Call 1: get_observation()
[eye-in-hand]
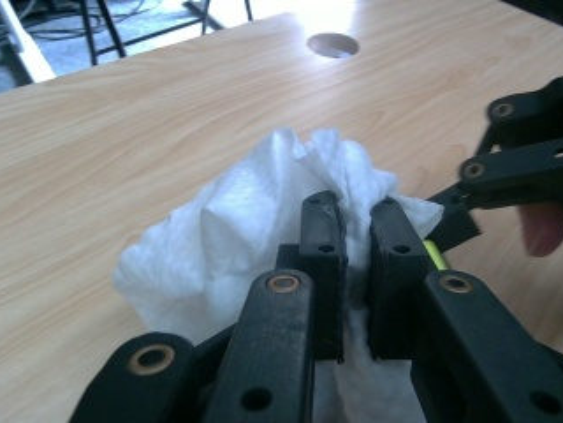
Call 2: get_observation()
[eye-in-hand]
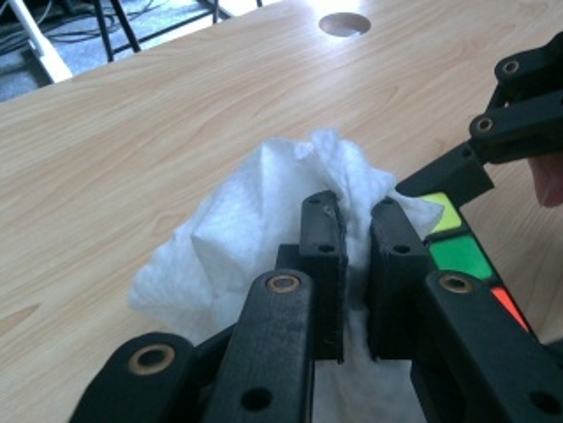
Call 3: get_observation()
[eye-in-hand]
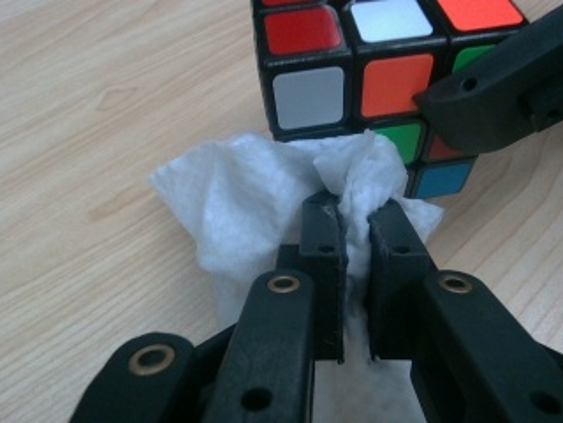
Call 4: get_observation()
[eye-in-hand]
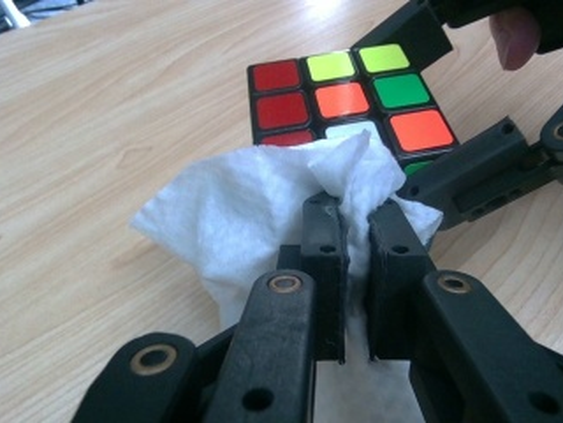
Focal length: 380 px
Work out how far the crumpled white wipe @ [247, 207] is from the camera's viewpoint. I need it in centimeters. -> 9 centimeters
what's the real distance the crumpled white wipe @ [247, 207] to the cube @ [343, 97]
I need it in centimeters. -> 5 centimeters
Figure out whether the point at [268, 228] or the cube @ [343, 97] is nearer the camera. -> the point at [268, 228]
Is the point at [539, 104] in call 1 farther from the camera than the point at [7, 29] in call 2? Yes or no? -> no
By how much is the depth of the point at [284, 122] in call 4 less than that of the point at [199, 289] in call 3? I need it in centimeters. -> 3 centimeters
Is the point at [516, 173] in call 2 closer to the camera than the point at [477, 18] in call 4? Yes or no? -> no
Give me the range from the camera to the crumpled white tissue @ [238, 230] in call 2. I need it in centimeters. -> 10 centimeters
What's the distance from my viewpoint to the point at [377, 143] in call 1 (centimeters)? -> 27 centimeters
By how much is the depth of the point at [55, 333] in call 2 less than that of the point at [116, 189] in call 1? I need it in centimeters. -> 5 centimeters
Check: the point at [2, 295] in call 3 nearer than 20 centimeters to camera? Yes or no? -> yes
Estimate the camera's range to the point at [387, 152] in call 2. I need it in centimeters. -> 25 centimeters
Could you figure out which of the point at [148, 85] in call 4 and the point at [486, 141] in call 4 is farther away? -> the point at [148, 85] in call 4
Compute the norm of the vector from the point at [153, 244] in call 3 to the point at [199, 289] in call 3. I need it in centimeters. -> 3 centimeters
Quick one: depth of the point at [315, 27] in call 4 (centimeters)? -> 29 centimeters
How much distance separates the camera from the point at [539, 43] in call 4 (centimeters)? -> 13 centimeters
